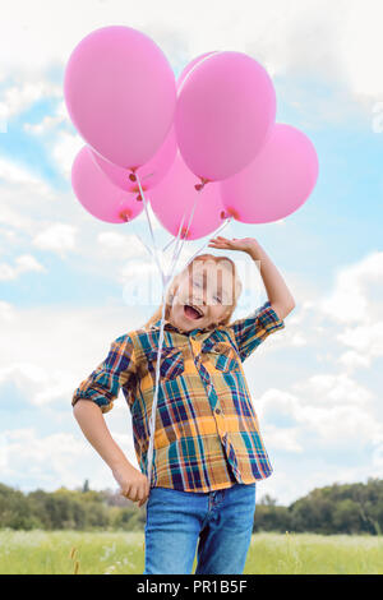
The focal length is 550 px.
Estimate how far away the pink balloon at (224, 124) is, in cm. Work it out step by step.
Edges: (223, 51), (223, 181)
Physical size ≈ 32.7 cm
Apparent size = 181 − 51 = 130 px
Distance = focal length × physical size ÷ apparent size = 550 × 32.7 ÷ 130 = 138.3 cm
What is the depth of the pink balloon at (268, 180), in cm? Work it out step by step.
Edges: (302, 132), (225, 216)
Physical size ≈ 34.3 cm
Apparent size = √((302 − 225)² + (216 − 132)²) = 114 px
Distance = focal length × physical size ÷ apparent size = 550 × 34.3 ÷ 114 = 165.5 cm
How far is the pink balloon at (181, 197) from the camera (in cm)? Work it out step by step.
Edges: (160, 182), (218, 227)
Physical size ≈ 22.7 cm
Apparent size = √((218 − 160)² + (227 − 182)²) = 73 px
Distance = focal length × physical size ÷ apparent size = 550 × 22.7 ÷ 73 = 171.0 cm
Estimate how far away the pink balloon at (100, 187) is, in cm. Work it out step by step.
Edges: (75, 157), (134, 219)
Physical size ≈ 27.5 cm
Apparent size = √((134 − 75)² + (219 − 157)²) = 86 px
Distance = focal length × physical size ÷ apparent size = 550 × 27.5 ÷ 86 = 175.9 cm
